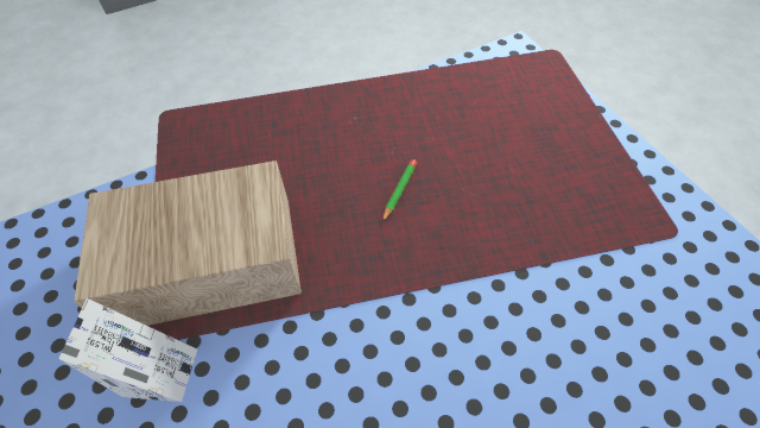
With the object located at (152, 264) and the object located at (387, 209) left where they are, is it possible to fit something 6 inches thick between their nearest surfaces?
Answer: no
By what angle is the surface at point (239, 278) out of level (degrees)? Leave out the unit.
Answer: 90
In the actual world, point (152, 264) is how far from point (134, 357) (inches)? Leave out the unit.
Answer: 3
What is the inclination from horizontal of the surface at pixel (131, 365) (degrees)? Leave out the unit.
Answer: 62
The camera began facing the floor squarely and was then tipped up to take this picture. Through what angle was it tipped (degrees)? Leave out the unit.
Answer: 35
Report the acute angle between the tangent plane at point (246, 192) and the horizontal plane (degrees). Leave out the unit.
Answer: 0
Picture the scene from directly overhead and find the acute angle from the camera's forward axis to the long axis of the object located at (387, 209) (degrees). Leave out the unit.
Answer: 26
